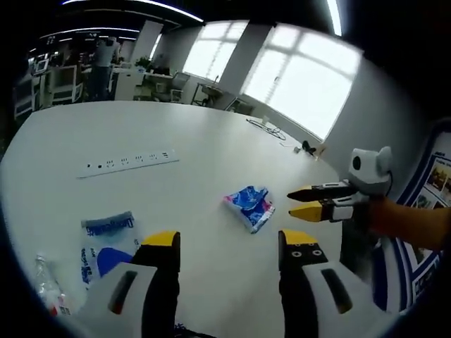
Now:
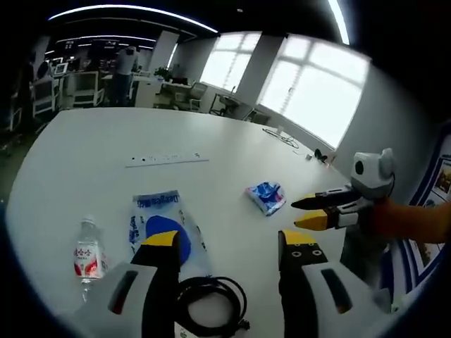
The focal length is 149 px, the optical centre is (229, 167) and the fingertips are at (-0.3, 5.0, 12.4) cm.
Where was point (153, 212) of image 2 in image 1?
[105, 242]
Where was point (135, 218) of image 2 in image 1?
[85, 251]
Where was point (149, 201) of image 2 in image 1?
[98, 228]
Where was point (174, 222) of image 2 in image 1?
[127, 255]
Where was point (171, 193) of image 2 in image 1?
[123, 217]
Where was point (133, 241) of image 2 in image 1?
[87, 281]
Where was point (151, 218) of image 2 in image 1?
[103, 251]
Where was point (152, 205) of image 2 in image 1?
[103, 233]
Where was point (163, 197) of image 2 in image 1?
[113, 223]
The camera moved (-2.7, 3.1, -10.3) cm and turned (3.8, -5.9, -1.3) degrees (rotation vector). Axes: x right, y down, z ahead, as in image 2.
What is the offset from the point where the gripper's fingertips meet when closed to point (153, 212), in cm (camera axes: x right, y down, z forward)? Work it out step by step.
In image 1: (105, 242)
Lens distortion: too large to triangulate
Estimated depth ≈ 25.6 cm
Right of the camera ≈ -14.8 cm
Down from the camera ≈ 8.9 cm
From the fingertips = (right, down, depth) - fingertips = (-14.8, 8.9, 25.6) - (-0.3, 5.0, 12.4) = (-14.5, 3.9, 13.2) cm
Between the fingers? no
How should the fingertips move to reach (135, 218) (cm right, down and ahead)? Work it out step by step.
In image 1: (85, 251)
Lens distortion: too large to triangulate
Estimated depth ≈ 22.4 cm
Right of the camera ≈ -17.4 cm
Down from the camera ≈ 9.5 cm
From the fingertips = (right, down, depth) - fingertips = (-17.4, 9.5, 22.4) - (-0.3, 5.0, 12.4) = (-17.1, 4.5, 10.0) cm
Between the fingers? no
